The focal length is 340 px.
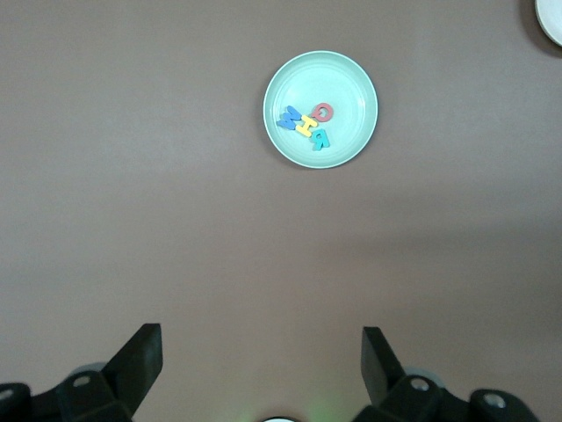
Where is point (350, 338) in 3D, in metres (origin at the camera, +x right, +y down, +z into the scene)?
(0.136, 0.249, 0.687)

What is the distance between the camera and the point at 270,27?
0.60m

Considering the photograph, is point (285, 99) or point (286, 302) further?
point (286, 302)

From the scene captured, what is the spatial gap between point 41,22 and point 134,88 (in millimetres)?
194

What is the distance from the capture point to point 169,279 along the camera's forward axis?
67.3cm

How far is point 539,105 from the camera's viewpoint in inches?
23.99

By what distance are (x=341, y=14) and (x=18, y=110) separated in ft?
2.01

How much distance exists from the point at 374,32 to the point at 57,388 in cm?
65.7

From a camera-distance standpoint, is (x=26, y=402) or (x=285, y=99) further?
(x=285, y=99)

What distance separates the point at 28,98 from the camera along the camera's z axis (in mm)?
622

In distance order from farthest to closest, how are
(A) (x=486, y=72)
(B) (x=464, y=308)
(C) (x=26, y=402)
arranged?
(B) (x=464, y=308), (A) (x=486, y=72), (C) (x=26, y=402)

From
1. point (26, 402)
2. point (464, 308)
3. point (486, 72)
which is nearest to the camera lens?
point (26, 402)

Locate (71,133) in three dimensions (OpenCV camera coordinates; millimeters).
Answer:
(-396, -152, 630)

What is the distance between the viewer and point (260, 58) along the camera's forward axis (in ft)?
1.98

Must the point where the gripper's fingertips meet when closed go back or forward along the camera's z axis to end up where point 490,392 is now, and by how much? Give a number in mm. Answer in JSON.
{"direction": "back", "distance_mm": 66}

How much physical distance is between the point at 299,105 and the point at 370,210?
23.3 centimetres

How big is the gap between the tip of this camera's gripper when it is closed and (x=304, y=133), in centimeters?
49.7

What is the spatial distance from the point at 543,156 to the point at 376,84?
1.113 feet

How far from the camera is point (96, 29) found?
601 millimetres

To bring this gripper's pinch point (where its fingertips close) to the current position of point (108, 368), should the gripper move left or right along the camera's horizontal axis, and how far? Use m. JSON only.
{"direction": "left", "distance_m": 0.051}

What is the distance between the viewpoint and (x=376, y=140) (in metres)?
0.62

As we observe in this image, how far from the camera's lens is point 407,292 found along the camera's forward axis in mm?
670

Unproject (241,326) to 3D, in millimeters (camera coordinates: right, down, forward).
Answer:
(-84, 226, 687)

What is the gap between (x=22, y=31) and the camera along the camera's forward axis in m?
0.60

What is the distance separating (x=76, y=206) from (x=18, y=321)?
27.8cm

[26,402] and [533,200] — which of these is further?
[533,200]

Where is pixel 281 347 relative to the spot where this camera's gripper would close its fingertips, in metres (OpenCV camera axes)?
(0.006, 0.209, 0.528)
